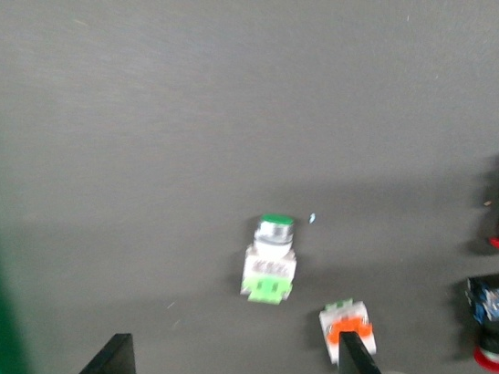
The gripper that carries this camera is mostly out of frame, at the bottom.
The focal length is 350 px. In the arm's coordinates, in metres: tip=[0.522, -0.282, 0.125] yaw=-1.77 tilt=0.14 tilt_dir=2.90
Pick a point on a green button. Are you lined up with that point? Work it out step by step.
Green button: at (267, 260)
Going straight down, the gripper lands at: (247, 270)
Gap right in the picture ≈ 0.016 m
Gap up in the picture ≈ 0.007 m
Picture right, in the arm's axes = (cos(yaw), sin(yaw)) = (cos(-1.77), sin(-1.77)) = (-0.198, -0.980)
Picture up, in the arm's axes = (-sin(yaw), cos(yaw)) = (0.980, -0.198)
Move = gap right · picture right + gap up · picture up = 0.016 · (-0.198, -0.980) + 0.007 · (0.980, -0.198) = (0.004, -0.017) m
Goal = tip + move = (0.522, -0.282) + (0.004, -0.017) = (0.526, -0.299) m
Length of the move = √(0.004² + (-0.017)²) = 0.017 m
Lined up (within 0.02 m)? 0.017 < 0.02, so yes
